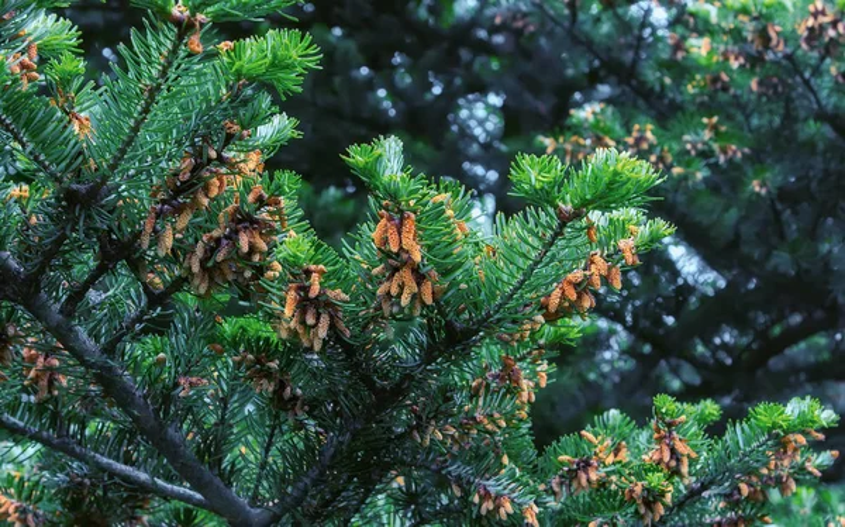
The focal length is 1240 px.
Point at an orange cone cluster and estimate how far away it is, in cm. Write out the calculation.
Location: (237, 243)
Opposite edges: (192, 286), (280, 199)
Span in pixels = sqrt((280 - 192)^2 + (286 - 199)^2) = 124 px
Physical span: about 6.8 cm
Distance = focal length * physical span / span in pixels = 1240 * 6.8 / 124 = 68.0 cm
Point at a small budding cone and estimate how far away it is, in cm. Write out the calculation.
Location: (410, 237)
Opposite edges: (406, 213), (417, 262)
Span in pixels = sqrt((417 - 406)^2 + (262 - 213)^2) = 50 px
Physical span: about 2.6 cm
Distance = focal length * physical span / span in pixels = 1240 * 2.6 / 50 = 64.5 cm
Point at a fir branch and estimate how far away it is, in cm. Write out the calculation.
Location: (145, 106)
Opposite edges: (103, 185), (186, 26)
Span in pixels = sqrt((186 - 103)^2 + (185 - 26)^2) = 179 px
Physical span: about 9.3 cm
Distance = focal length * physical span / span in pixels = 1240 * 9.3 / 179 = 64.4 cm
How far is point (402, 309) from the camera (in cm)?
67.3
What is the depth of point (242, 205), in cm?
67.1
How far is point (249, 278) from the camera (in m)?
0.693
